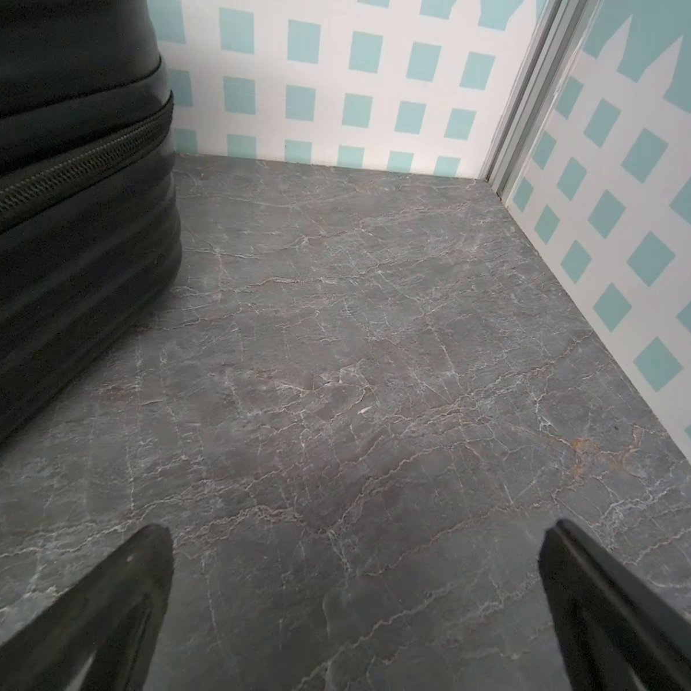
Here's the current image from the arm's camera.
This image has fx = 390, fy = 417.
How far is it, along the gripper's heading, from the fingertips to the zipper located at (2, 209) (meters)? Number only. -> 0.074
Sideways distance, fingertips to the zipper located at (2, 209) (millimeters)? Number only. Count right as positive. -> -124
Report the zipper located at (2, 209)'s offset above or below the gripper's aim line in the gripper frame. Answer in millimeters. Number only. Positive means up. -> 65
